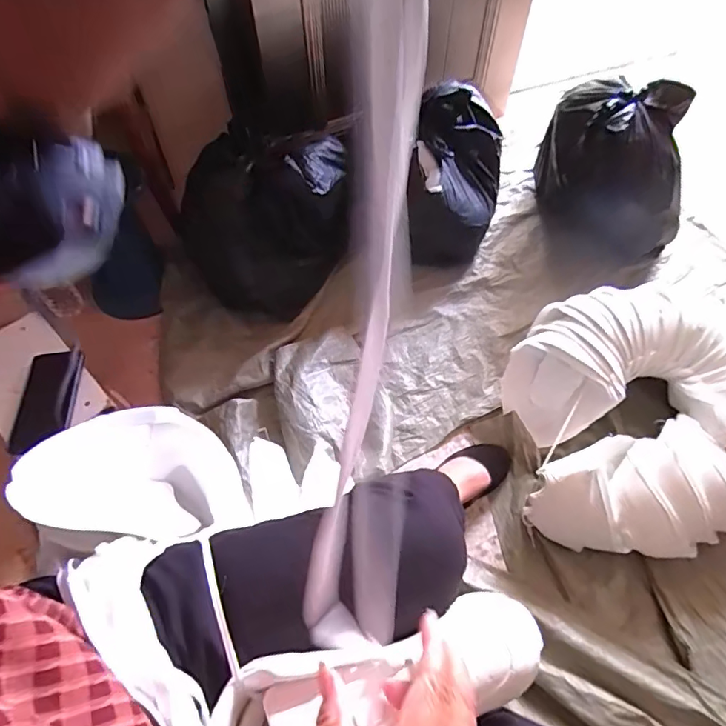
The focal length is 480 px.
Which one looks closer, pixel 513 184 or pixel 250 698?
pixel 250 698

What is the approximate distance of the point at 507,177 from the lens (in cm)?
137.0

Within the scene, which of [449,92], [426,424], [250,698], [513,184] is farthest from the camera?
[513,184]

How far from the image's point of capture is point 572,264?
3.818ft

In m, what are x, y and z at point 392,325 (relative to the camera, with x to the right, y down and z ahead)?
(0.065, -0.083, 1.053)

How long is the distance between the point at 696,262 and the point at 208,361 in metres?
1.212

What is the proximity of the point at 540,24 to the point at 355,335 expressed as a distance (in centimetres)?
115.4

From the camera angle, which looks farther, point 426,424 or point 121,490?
point 426,424

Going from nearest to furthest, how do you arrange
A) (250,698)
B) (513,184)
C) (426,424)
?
1. (250,698)
2. (426,424)
3. (513,184)

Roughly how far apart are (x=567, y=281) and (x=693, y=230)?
436mm

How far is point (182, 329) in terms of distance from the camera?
1.027 metres

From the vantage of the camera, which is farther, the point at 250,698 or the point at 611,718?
the point at 611,718

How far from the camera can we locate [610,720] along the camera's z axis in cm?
67.3

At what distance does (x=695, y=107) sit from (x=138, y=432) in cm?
207.3

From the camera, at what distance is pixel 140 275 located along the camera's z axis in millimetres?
1095

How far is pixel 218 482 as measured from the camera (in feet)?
1.972

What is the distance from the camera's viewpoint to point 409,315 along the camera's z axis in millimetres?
1090

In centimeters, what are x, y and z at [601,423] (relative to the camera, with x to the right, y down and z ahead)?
(44.7, 11.3, 89.5)

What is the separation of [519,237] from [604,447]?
638mm

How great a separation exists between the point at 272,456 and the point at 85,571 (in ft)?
1.398

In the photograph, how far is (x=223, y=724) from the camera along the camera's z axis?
316mm

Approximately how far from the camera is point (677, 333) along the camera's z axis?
87.4 centimetres

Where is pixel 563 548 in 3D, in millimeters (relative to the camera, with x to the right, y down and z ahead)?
(344, 319, 820)
